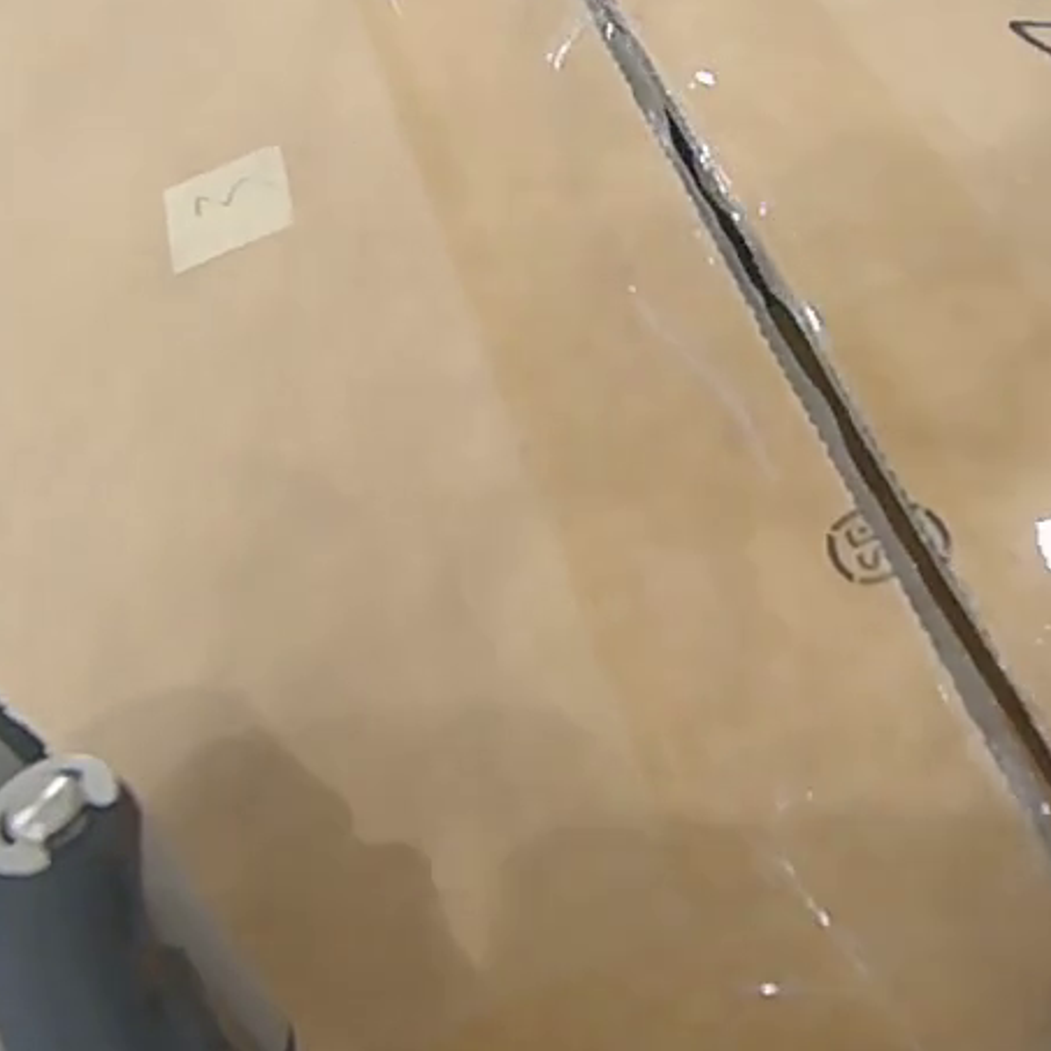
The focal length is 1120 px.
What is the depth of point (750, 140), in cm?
16.0
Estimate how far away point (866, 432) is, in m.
0.135
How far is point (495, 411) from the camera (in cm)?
14.3
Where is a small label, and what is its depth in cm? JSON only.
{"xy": [235, 203], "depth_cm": 16.8}
